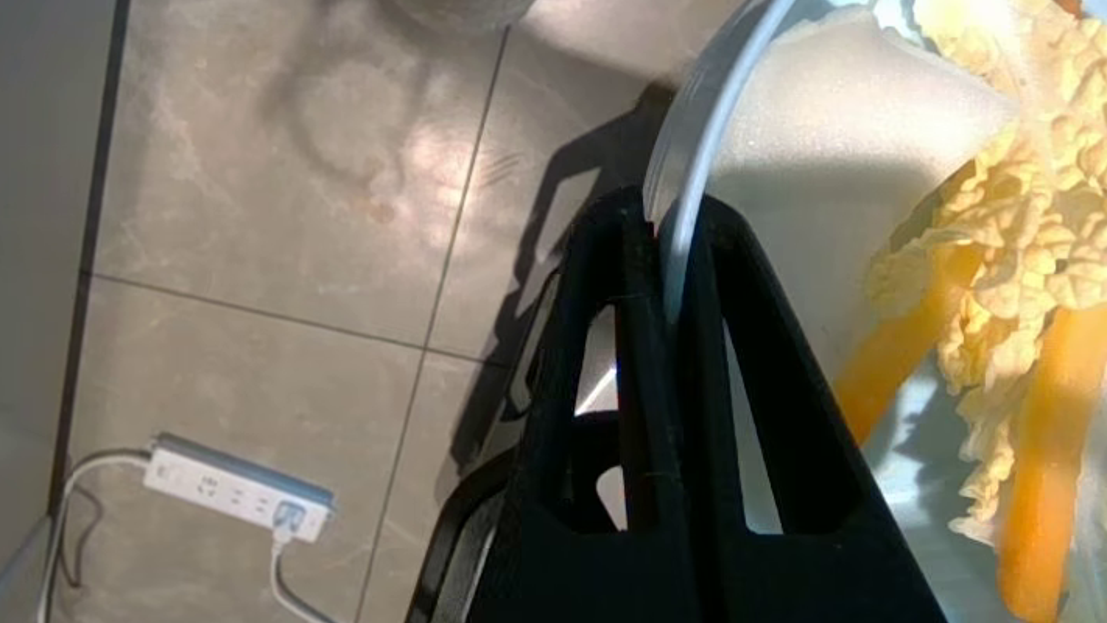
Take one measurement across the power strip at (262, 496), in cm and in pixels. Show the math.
Real span ≈ 21.2 cm
Edge pixels: (151, 458), (325, 518)
Span in pixels = √((325 - 151)² + (518 - 458)²) = 184 px
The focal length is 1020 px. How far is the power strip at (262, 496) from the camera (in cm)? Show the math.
Depth = focal length × real span / span in pixels = 1020 × 21.2 / 184 = 117.5 cm
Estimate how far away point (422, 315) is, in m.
1.173
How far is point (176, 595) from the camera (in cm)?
128.3
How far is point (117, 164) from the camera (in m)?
1.081
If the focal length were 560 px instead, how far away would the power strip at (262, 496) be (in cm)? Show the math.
Depth = focal length × real span / span in pixels = 560 × 21.2 / 184 = 64.5 cm
